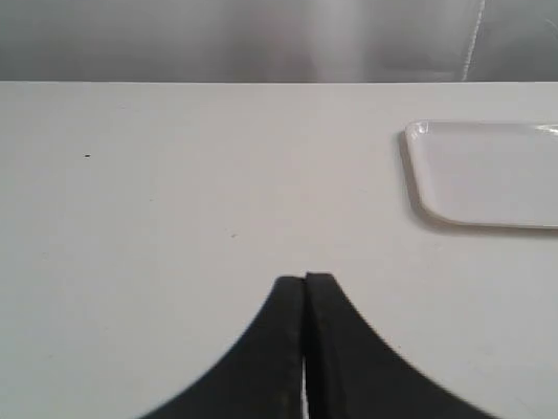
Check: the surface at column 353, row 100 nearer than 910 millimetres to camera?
Yes
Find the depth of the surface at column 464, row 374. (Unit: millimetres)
322
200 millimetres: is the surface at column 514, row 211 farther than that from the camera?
Yes
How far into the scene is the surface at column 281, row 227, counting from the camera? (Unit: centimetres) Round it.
43
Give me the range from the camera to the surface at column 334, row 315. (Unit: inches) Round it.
4
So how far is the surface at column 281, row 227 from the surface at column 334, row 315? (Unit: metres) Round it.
0.33
